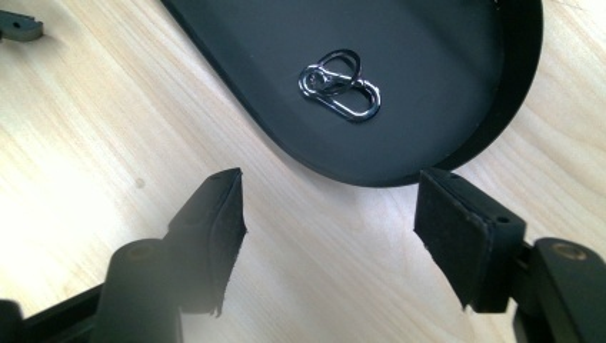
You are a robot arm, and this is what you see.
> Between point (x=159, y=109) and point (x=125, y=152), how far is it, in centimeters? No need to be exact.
About 3 centimeters
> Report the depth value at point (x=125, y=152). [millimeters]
About 191 millimeters
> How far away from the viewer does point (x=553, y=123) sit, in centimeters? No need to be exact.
About 18 centimeters
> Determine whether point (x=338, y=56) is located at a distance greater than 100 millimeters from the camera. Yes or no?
Yes
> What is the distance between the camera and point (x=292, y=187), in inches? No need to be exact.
About 7 inches
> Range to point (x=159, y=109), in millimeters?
About 190 millimeters
